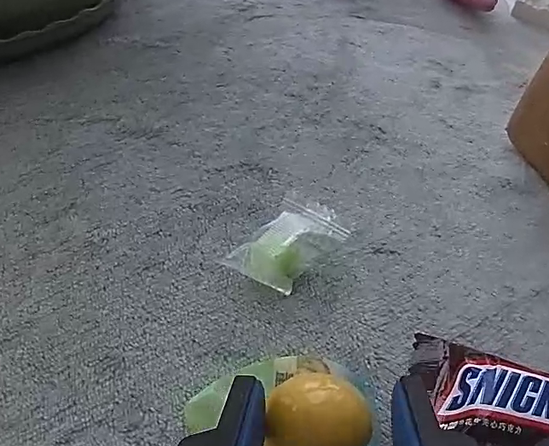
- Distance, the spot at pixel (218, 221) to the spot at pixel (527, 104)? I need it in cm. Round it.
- 15 centimetres
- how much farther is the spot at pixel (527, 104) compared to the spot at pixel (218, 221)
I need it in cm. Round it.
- 4 centimetres
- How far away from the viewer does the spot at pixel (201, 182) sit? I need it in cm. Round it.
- 19 centimetres
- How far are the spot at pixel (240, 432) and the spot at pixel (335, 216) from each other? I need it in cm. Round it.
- 11 centimetres
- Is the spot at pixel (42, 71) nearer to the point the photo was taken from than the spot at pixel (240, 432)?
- No
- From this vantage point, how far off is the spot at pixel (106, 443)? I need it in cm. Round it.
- 12 centimetres
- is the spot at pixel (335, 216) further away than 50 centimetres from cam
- No
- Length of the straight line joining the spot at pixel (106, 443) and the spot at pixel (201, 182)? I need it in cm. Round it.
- 10 centimetres
